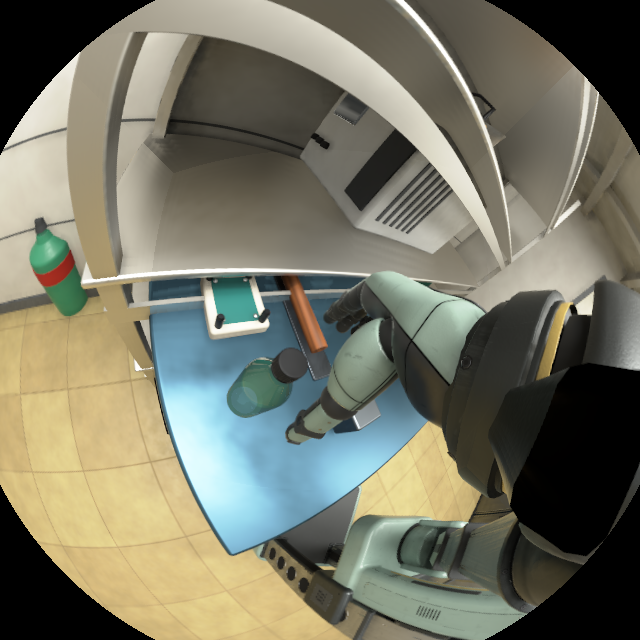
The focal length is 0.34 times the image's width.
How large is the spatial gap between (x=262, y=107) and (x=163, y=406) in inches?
39.19

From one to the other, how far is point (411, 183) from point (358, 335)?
1.973 ft

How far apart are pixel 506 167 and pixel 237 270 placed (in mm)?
2363

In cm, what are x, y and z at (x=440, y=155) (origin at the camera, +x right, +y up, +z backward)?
(19.7, 27.0, -24.4)

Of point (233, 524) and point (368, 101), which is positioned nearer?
point (368, 101)

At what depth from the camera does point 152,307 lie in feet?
1.04

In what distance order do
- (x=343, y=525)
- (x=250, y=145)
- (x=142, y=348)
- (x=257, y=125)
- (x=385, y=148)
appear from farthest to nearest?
(x=343, y=525), (x=250, y=145), (x=257, y=125), (x=385, y=148), (x=142, y=348)

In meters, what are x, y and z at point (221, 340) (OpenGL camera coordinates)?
(-0.192, -0.040, -0.392)

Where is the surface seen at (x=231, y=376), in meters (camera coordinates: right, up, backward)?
(-0.164, -0.104, -0.369)

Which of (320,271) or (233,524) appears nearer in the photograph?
(233,524)

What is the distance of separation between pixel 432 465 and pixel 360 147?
2494 millimetres

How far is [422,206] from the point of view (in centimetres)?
60.6

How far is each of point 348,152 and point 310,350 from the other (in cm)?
64.2

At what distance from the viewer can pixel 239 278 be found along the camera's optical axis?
17.42 inches

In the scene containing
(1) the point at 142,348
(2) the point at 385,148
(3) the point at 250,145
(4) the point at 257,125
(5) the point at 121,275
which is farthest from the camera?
(3) the point at 250,145

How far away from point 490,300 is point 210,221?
10.249 ft

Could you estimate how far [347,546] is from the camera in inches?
13.98

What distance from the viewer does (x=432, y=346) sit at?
0.06 m

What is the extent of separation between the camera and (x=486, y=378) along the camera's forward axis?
3.6 centimetres

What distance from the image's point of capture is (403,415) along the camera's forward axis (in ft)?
1.79

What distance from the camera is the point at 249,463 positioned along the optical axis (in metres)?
0.30

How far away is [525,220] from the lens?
1.66 metres

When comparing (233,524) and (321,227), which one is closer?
(233,524)
